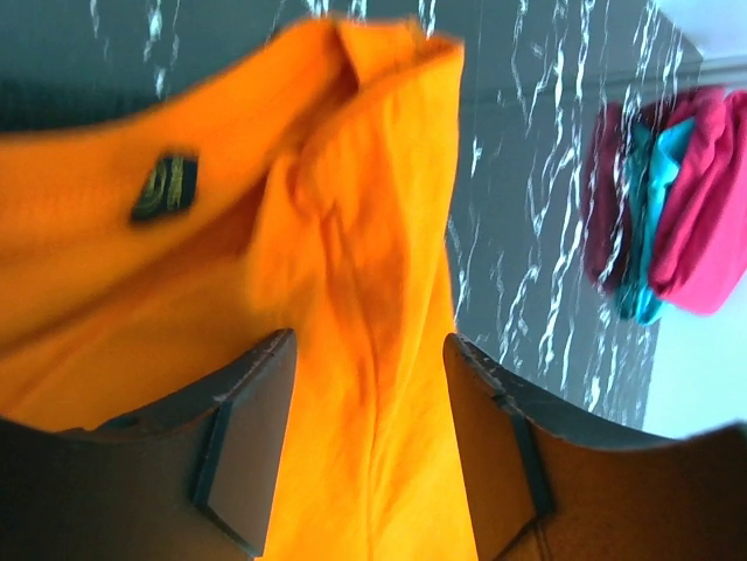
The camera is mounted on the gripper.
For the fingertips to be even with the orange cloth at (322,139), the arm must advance 4 cm.
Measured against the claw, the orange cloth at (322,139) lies left.
